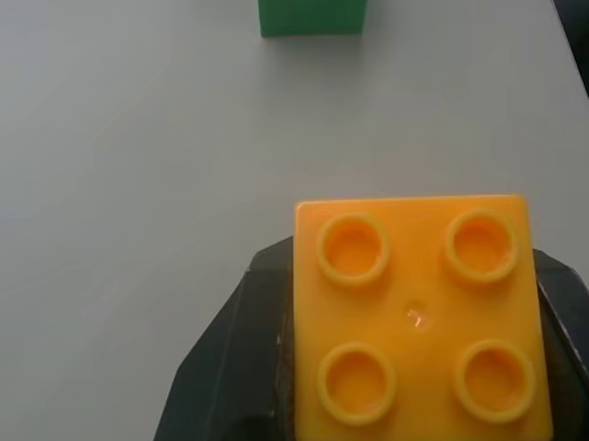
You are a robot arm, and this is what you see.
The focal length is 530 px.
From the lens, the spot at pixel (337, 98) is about 15.5 cm away.
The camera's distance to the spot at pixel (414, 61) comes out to 15.9 cm.
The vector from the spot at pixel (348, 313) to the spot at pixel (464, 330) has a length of 1.6 cm.
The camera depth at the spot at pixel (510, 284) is 6.9 cm.
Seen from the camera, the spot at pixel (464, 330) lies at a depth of 6.9 cm.
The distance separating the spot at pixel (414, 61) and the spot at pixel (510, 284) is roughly 10.7 cm.
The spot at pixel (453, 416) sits 6.7 cm from the camera.
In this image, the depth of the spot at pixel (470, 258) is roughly 7.1 cm.
